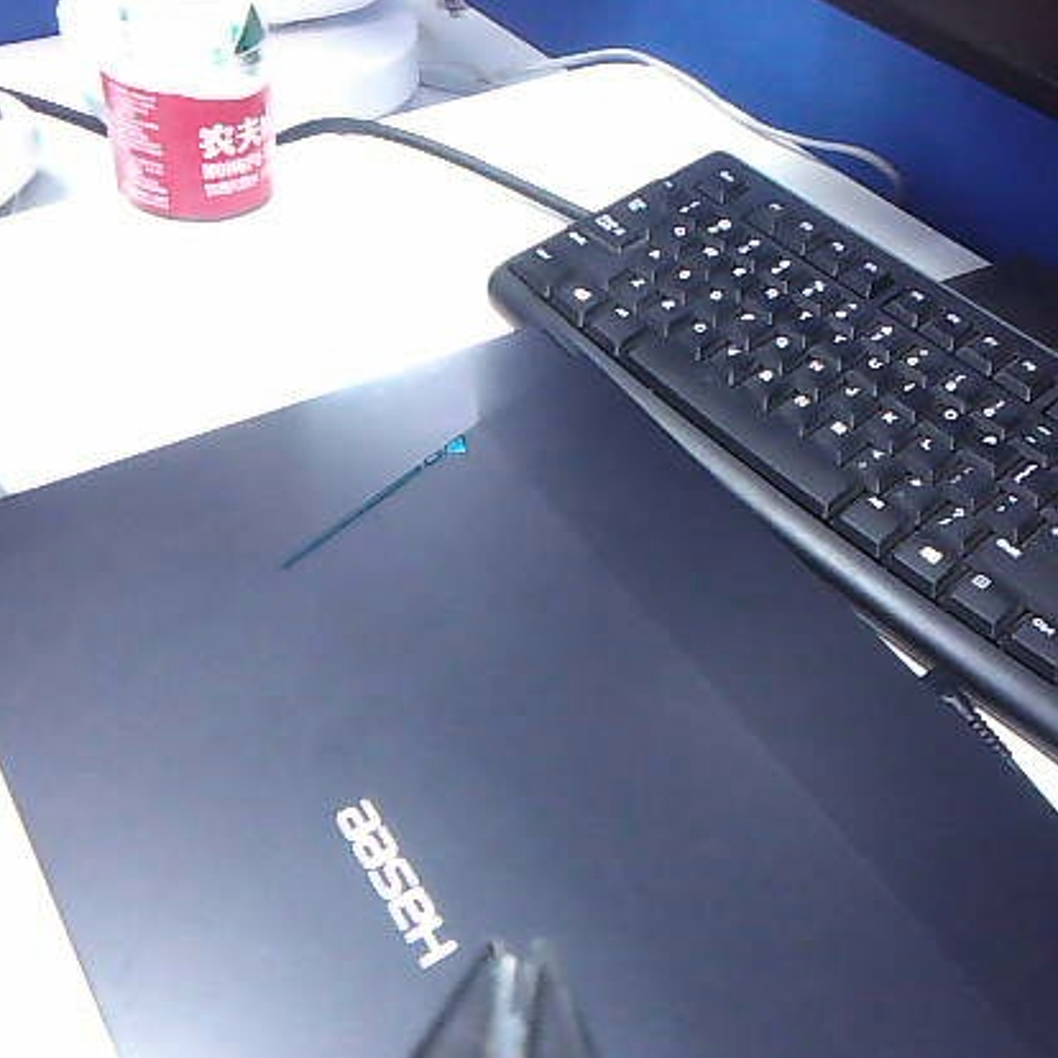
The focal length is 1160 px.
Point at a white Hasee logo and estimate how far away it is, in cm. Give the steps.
Position in the image: (394, 880)
Edge pixels: (353, 808), (440, 958)
Apparent span = sqrt((440 - 353)^2 + (958 - 808)^2) = 173 px
Actual span: about 4.6 cm
Distance from the camera = focal length * actual span / apparent span = 1160 * 4.6 / 173 = 30.8 cm
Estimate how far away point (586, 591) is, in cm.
36.6
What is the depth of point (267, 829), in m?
0.300
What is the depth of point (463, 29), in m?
0.815
